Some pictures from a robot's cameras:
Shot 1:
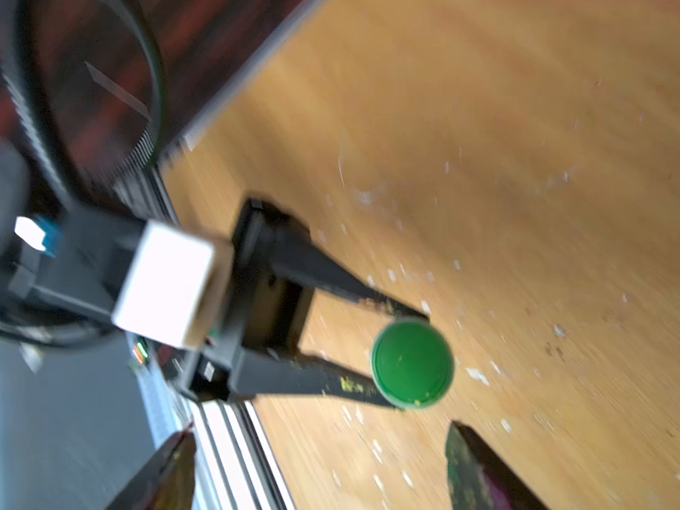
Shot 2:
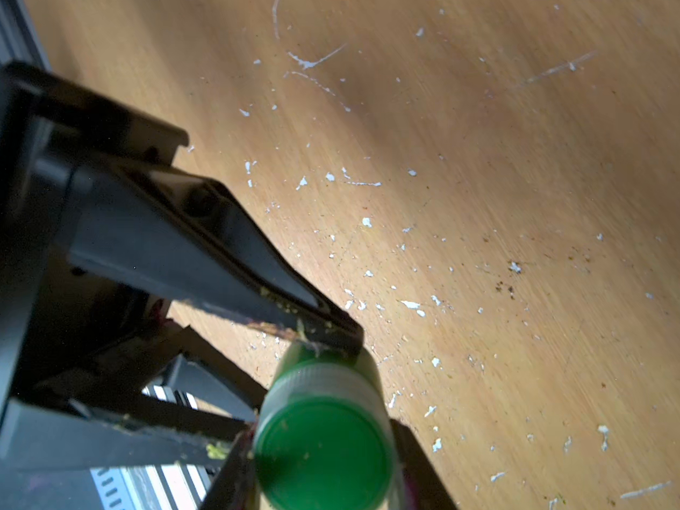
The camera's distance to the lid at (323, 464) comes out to 0.079 m.
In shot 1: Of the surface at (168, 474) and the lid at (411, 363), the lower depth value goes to the surface at (168, 474).
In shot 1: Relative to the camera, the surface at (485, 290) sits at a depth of 0.372 m.
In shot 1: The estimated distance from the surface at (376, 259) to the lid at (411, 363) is 0.284 m.
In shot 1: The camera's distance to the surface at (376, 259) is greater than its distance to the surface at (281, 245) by 0.250 m.
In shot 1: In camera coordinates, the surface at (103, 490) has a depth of 0.492 m.
